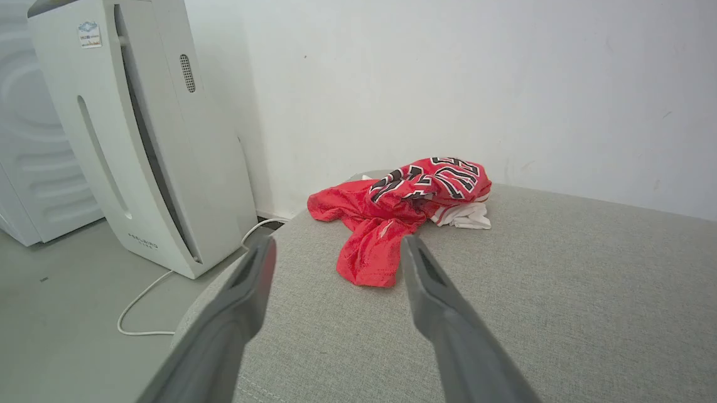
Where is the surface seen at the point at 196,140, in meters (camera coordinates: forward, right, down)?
(0.803, -0.425, -0.159)

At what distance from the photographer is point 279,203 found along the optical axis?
1.121 meters

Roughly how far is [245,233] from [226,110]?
43.0 cm

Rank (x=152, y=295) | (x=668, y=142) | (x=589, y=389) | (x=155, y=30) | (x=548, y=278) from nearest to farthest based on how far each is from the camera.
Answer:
1. (x=589, y=389)
2. (x=548, y=278)
3. (x=668, y=142)
4. (x=155, y=30)
5. (x=152, y=295)

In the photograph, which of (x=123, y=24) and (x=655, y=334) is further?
(x=123, y=24)

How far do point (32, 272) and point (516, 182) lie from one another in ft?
5.014

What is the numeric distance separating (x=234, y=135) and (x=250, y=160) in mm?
155

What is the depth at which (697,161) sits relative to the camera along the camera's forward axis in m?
0.539

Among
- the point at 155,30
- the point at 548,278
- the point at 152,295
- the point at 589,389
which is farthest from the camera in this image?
the point at 152,295

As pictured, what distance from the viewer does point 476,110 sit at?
0.680m

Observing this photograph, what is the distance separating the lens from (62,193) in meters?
1.092

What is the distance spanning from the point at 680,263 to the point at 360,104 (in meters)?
0.666

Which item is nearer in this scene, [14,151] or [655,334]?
[655,334]

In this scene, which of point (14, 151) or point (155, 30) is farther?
point (14, 151)

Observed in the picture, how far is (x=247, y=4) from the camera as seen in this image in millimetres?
831

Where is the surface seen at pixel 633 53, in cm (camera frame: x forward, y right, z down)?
(52.2, 47.1, -25.5)

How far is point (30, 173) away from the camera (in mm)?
997

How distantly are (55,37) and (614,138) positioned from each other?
1.210 meters

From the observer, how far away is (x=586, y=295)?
285 millimetres

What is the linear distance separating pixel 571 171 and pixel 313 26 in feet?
2.225

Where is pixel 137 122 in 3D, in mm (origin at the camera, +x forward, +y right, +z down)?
(685, -504, -180)

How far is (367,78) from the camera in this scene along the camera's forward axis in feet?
2.508

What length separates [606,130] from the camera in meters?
0.587
